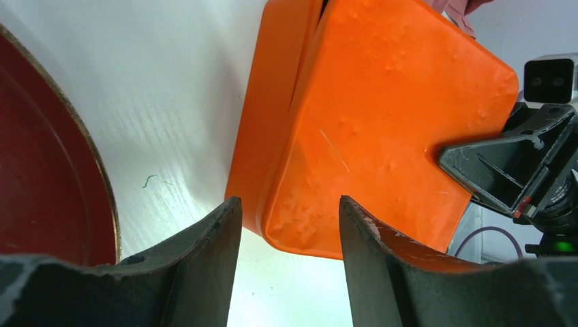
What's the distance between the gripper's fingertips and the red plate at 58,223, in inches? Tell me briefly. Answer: Right now, the red plate at 58,223 is 4.8 inches from the gripper tips.
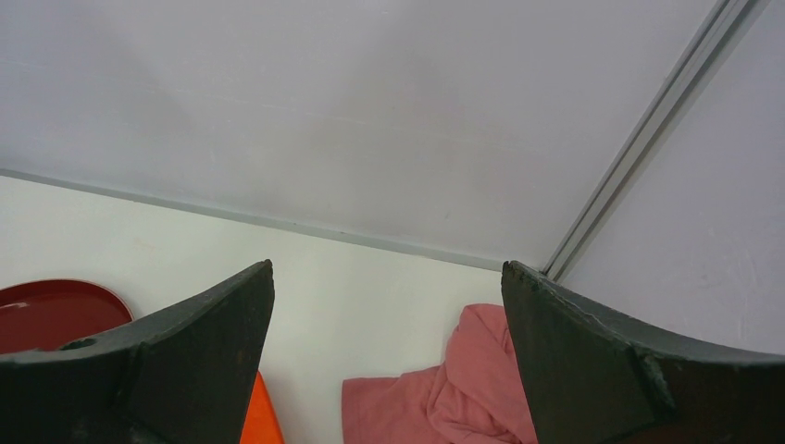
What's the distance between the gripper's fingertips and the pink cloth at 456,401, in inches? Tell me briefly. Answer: Right now, the pink cloth at 456,401 is 17.3 inches from the gripper tips.
